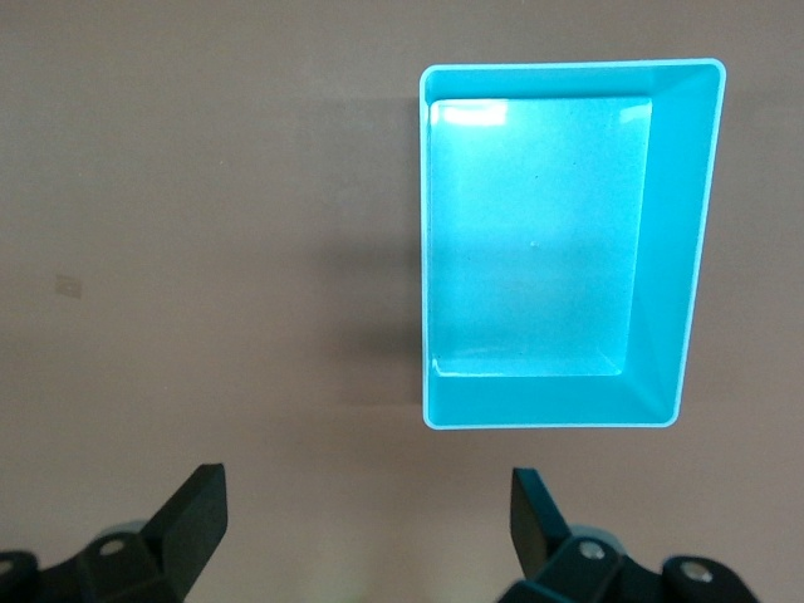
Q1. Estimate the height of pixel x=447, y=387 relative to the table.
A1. 2.6 cm.

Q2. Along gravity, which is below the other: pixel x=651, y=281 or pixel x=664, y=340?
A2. Pixel x=651, y=281.

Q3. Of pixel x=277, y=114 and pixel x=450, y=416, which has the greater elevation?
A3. Pixel x=450, y=416.

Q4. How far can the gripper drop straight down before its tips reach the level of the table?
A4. 37.7 cm.

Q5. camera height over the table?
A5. 52.0 cm.

